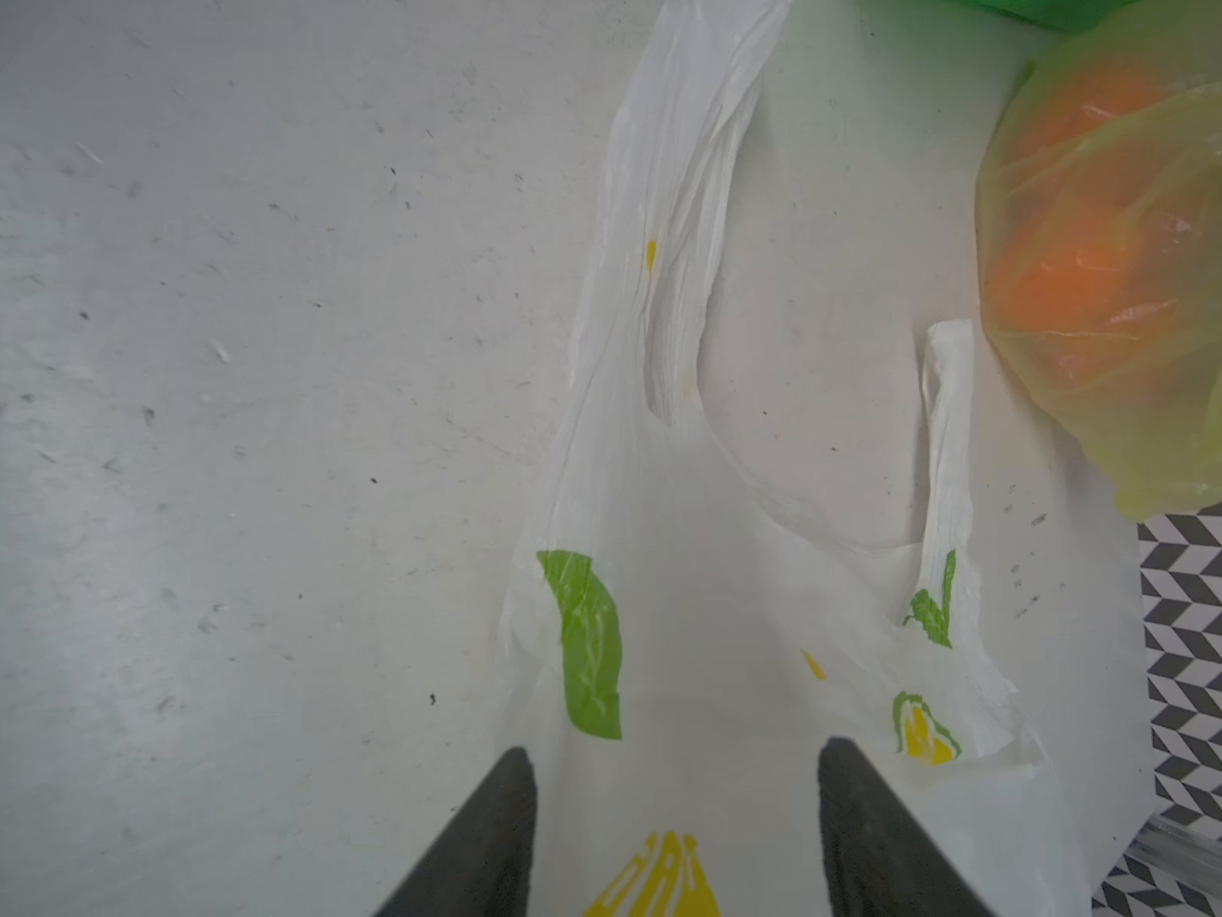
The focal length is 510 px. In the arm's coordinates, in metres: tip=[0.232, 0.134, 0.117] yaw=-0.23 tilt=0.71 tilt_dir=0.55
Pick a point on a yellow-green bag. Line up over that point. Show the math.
Yellow-green bag: pixel (1158, 176)
Spot straight below the gripper: (494, 631)
Gap right in the picture ≈ 0.259 m
Gap up in the picture ≈ 0.181 m
Picture right, in the arm's axes = (cos(yaw), sin(yaw)) = (cos(-0.23), sin(-0.23)) = (0.974, -0.228)
Picture up, in the arm's axes = (-sin(yaw), cos(yaw)) = (0.228, 0.974)
Move = gap right × picture right + gap up × picture up = 0.259 × (0.974, -0.228) + 0.181 × (0.228, 0.974) = (0.294, 0.117) m
Target = tip + move = (0.232, 0.134) + (0.294, 0.117) = (0.526, 0.251) m
Length of the move = √(0.294² + 0.117²) = 0.316 m
Lined up before moving (within 0.02 m)? 0.316 ≥ 0.02, so no
